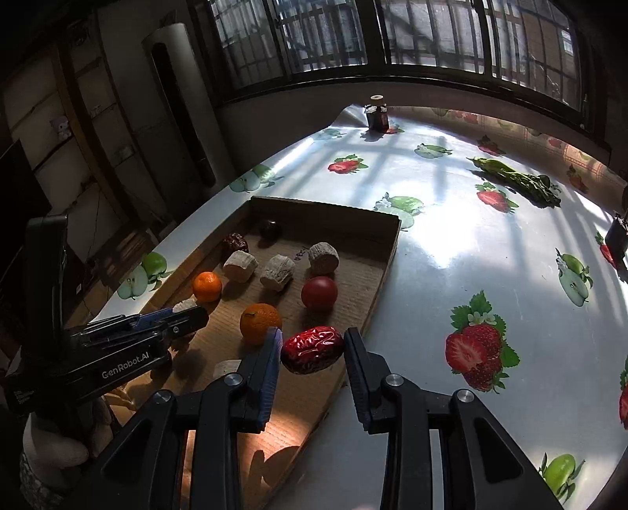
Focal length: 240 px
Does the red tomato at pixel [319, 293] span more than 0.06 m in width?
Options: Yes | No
No

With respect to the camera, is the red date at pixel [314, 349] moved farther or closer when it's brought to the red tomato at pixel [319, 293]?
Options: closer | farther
farther

